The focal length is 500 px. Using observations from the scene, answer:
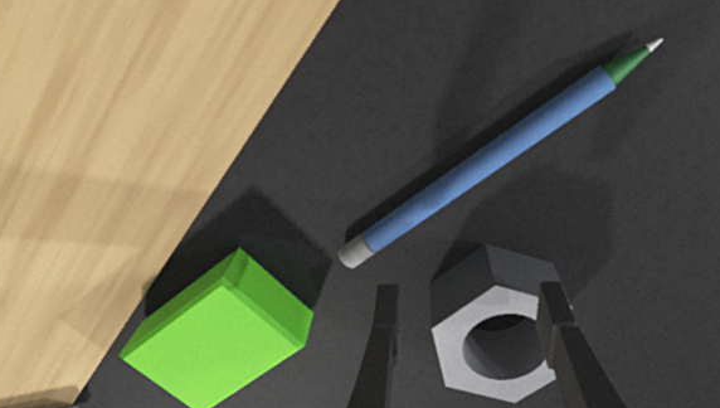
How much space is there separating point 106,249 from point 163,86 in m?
0.06

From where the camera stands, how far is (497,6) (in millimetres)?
116

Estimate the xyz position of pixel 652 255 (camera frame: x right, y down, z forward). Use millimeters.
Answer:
(89, 15, 144)

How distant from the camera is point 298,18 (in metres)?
0.12

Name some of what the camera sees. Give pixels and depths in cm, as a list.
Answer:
- nut [480,297]: 13.2 cm
- pen [494,155]: 12.7 cm
- block [219,333]: 15.0 cm

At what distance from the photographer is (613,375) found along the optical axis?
168 mm

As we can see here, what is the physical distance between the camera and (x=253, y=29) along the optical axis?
12.2cm

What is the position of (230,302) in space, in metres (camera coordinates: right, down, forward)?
(-0.035, 0.027, 0.144)

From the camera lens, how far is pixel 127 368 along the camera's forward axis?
184 mm

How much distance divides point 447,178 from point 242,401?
0.11 meters

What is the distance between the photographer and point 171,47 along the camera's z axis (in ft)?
0.41

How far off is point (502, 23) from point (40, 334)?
171mm

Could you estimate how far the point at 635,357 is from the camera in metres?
0.16

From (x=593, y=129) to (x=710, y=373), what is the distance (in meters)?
0.10

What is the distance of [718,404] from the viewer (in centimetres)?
17.1
